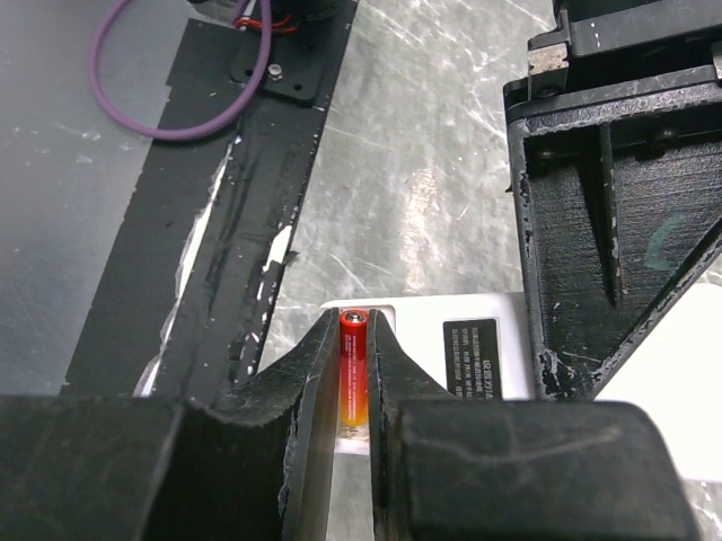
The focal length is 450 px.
[request] Which one's further back, the surface at x=82, y=221 or the surface at x=672, y=183?
[reply] The surface at x=82, y=221.
[request] Depth order question: does the surface at x=236, y=287 come after the surface at x=287, y=504 going away from the camera?
[reply] Yes.
[request] What's the depth to the surface at x=490, y=64 (inches)?
[reply] 16.0 inches.
[request] In this picture, how far from the camera is the surface at x=45, y=88 (inches)?
[reply] 13.0 inches.
[request] From where this photo was taken, how far away is the surface at x=425, y=265 (inches)?
[reply] 13.9 inches.
[request] I want to know how far the surface at x=45, y=88 is from the surface at x=236, y=287. Give it in inches.
[reply] 8.2 inches.
